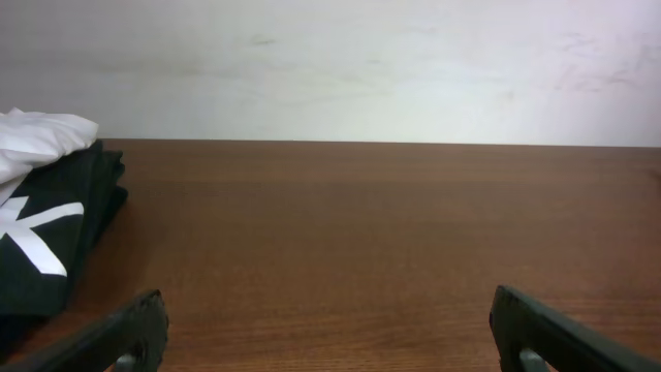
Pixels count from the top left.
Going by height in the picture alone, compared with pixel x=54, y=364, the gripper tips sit higher.
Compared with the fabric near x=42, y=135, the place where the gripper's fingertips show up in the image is lower.
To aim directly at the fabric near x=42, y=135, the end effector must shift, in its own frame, down.
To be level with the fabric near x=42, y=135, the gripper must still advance 23.6 cm.
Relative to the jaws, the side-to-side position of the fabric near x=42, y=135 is 27.8 cm to the left.
